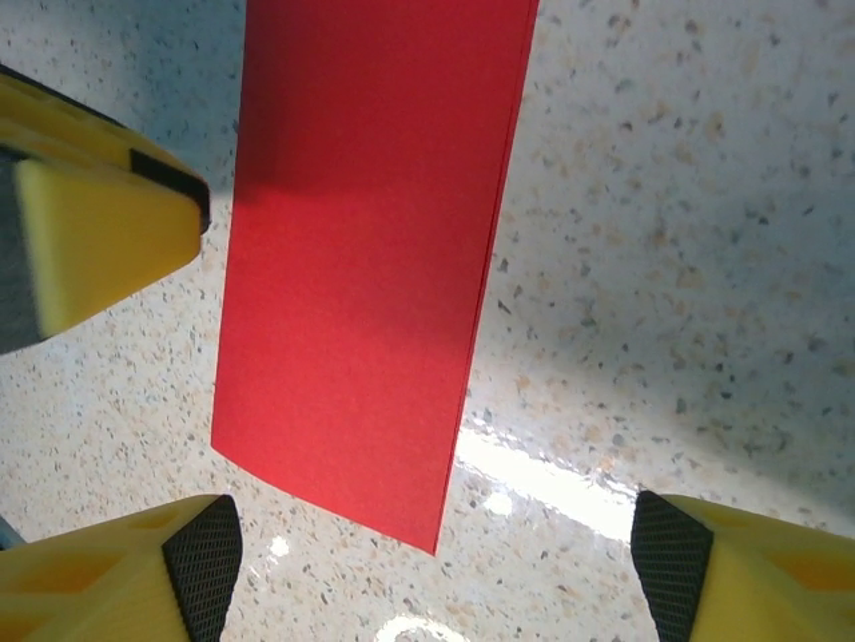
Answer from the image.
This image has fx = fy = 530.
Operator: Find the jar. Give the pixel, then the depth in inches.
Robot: No jar in view, so I can't say.
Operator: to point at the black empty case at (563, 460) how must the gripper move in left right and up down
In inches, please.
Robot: I don't see a black empty case.
Operator: Tell me how the hand must move, in its own frame, to be at the halved sheet at (374, 241). In inches, please.
Robot: left 0.7 inches, up 1.1 inches, forward 2.9 inches
